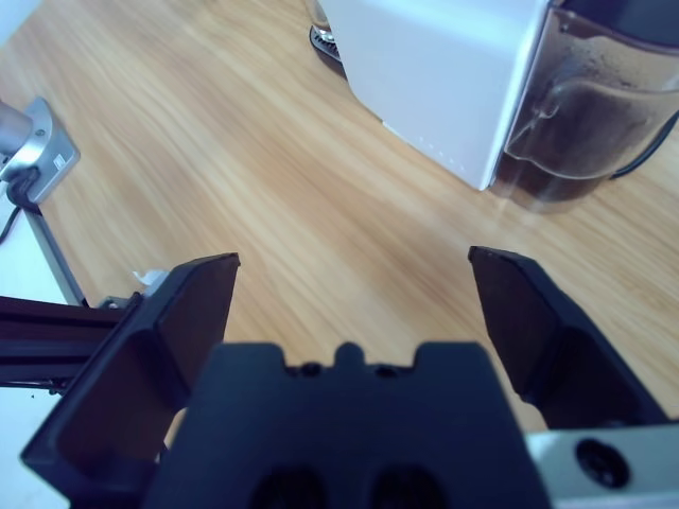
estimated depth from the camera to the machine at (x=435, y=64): 197 millimetres
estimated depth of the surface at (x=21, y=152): 425 millimetres
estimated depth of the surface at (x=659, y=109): 137 millimetres
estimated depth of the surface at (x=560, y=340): 75 millimetres
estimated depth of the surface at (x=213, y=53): 410 millimetres
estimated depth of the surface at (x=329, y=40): 334 millimetres
